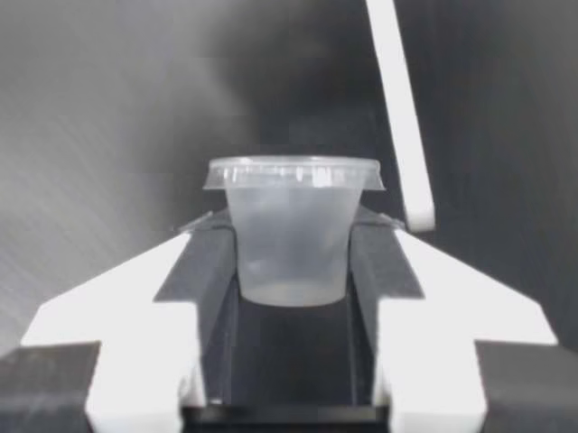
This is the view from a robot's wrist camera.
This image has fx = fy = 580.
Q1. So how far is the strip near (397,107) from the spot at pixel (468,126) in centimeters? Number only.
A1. 2.5

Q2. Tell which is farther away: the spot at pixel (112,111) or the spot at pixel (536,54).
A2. spot at pixel (112,111)

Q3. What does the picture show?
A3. Black and white gripper fingers are around a small translucent plastic cup above a dark grey surface with a white strip on it.

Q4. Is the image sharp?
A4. No, it looks somewhat soft and blurry.

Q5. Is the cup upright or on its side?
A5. Upright

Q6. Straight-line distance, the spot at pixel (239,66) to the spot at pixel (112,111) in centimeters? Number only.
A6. 5.5

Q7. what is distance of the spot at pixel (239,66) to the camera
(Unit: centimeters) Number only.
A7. 22.5

